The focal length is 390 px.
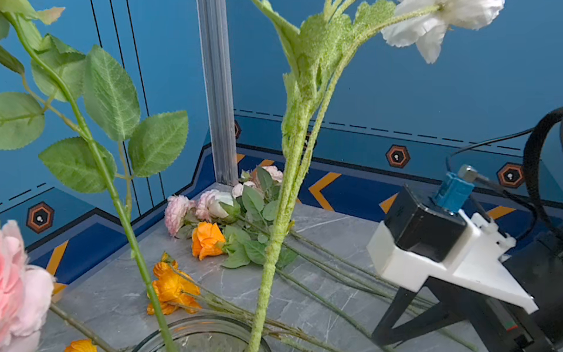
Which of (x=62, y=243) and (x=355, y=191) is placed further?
(x=355, y=191)

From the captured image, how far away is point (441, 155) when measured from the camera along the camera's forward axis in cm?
75.3

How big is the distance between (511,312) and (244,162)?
0.806 metres

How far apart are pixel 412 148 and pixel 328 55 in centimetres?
59.1

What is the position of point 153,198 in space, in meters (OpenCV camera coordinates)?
(-0.269, 0.046, 0.816)

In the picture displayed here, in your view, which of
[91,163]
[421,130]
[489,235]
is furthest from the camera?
[421,130]

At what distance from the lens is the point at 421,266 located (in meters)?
0.208

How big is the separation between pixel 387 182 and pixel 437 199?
0.614 meters

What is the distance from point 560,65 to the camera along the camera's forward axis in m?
0.631

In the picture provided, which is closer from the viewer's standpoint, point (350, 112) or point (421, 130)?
point (421, 130)

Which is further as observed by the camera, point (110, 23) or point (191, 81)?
point (191, 81)

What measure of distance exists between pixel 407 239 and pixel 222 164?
811mm

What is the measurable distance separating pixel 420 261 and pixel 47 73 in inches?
9.70

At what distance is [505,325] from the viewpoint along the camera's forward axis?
21.7 cm

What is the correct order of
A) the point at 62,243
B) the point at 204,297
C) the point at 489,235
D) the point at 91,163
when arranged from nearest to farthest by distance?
the point at 489,235, the point at 91,163, the point at 204,297, the point at 62,243

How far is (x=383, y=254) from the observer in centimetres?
21.2

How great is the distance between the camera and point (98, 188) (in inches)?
10.17

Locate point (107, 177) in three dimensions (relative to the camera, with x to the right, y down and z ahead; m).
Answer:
(-0.113, 0.002, 0.253)

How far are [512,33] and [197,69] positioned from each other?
1.928 feet

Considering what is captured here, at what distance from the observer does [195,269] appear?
0.654 metres

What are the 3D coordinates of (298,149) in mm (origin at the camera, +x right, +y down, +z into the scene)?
(10, -13, 242)

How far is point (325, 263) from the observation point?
26.12 inches

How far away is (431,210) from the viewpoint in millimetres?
208
